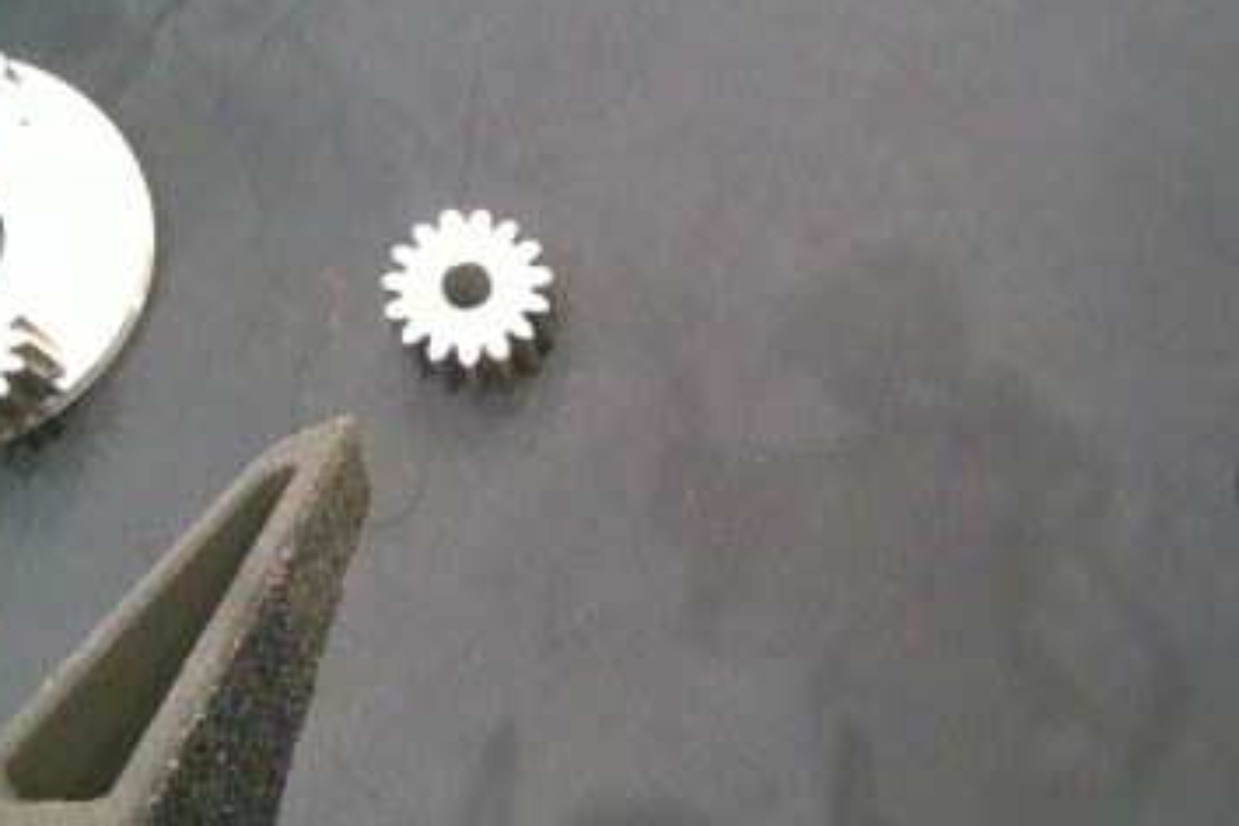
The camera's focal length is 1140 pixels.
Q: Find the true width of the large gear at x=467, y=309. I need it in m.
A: 0.048
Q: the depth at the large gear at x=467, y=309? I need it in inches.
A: 14.4
